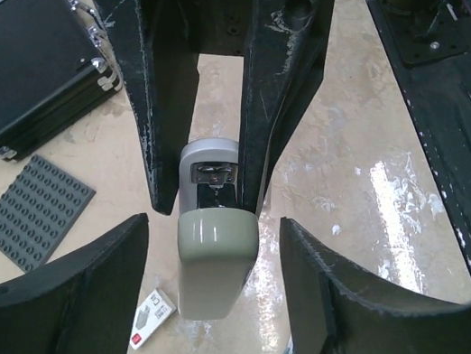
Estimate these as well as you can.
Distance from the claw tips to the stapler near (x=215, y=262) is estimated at 32 mm.
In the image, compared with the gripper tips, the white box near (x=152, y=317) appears lower.
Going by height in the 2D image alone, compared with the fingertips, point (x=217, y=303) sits lower.
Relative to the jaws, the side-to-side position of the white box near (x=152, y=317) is 73 mm left.
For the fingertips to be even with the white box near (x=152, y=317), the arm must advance 46 mm.
